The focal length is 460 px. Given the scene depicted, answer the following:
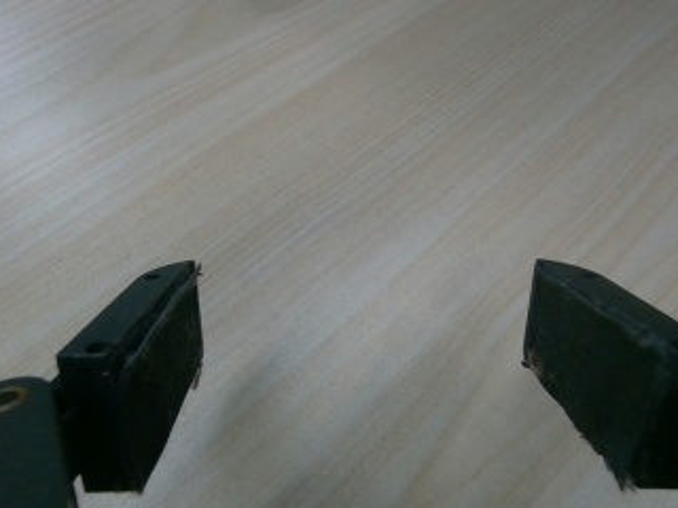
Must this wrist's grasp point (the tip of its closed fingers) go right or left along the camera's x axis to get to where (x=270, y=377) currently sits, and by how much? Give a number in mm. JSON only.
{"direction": "left", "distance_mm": 25}

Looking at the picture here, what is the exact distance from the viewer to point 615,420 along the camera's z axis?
7.2cm

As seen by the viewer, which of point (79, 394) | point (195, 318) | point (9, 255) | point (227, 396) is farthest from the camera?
point (9, 255)

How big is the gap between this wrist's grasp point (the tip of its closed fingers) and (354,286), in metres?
0.019

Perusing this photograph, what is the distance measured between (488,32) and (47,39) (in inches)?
7.50

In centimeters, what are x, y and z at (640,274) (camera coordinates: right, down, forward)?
(8.7, 0.6, 13.5)

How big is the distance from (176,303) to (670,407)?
7.8 cm

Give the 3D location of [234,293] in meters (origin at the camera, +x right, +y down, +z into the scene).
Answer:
(-0.030, 0.011, 0.130)

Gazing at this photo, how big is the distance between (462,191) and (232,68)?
0.344 feet

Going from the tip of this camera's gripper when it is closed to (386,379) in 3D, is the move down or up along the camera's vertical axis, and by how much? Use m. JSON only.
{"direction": "down", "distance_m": 0.026}

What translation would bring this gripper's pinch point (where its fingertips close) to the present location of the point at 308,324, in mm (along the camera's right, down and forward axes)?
(-16, 13, 13)

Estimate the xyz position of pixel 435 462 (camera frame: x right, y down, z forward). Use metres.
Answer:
(0.022, 0.049, 0.108)

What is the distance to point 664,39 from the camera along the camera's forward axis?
0.194 m

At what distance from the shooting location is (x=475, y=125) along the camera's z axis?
6.53 inches

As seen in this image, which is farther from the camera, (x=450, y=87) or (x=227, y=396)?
(x=450, y=87)

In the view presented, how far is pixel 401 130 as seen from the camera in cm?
16.5

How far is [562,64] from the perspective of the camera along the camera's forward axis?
7.28 inches

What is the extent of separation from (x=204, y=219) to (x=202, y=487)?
77 mm

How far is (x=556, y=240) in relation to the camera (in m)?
0.141

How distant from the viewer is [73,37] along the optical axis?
195 millimetres

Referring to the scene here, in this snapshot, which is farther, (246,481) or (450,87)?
(450,87)

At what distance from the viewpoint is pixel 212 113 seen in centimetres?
16.9

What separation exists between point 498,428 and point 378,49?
0.151m

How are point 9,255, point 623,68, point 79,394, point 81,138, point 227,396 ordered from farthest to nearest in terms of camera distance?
1. point 623,68
2. point 81,138
3. point 9,255
4. point 227,396
5. point 79,394

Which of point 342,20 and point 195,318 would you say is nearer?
point 195,318

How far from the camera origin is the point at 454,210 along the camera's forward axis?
14.6 cm
